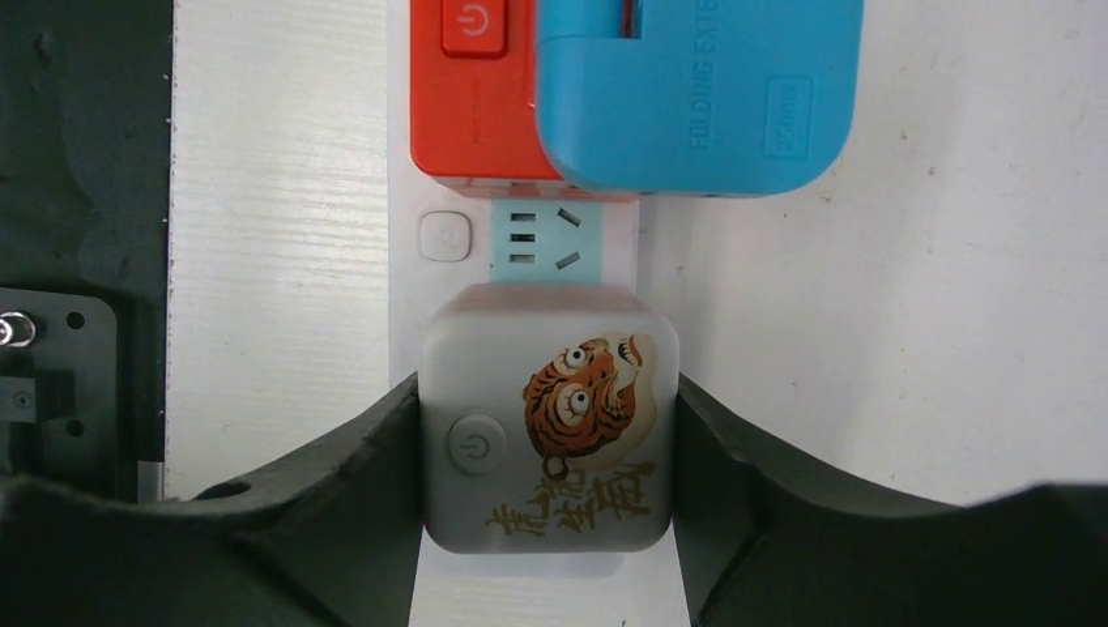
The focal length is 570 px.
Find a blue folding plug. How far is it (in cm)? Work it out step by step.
Pixel: (694, 103)
Endpoints: (536, 97), (853, 97)
Size in pixels = 853 - 536 = 317 px
Physical size ≈ 5.6 cm
Distance = focal length × physical size / size in pixels = 570 × 5.6 / 317 = 10.1 cm
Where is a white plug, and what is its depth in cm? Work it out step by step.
Pixel: (548, 358)
Endpoints: (421, 418), (673, 418)
Size in pixels = 673 - 421 = 252 px
Physical size ≈ 5.4 cm
Distance = focal length × physical size / size in pixels = 570 × 5.4 / 252 = 12.2 cm
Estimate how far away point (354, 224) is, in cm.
19.9
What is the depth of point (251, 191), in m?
0.20
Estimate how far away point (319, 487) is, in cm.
7.7
